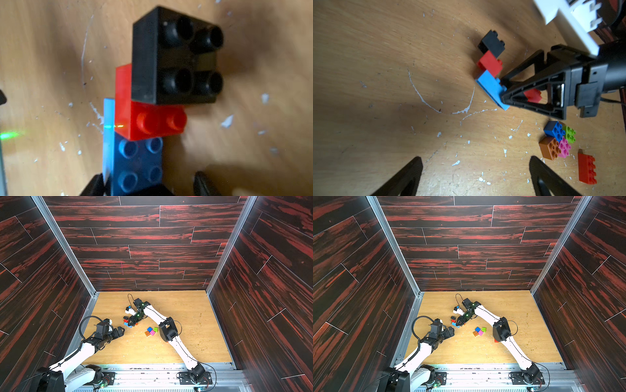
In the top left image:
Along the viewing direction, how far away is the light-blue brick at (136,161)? 8.9 centimeters.
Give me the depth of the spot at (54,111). 17.7 centimeters.
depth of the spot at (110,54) 13.2 centimeters.
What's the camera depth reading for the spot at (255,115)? 8.5 centimeters.
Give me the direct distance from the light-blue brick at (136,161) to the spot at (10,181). 27.5 centimeters.
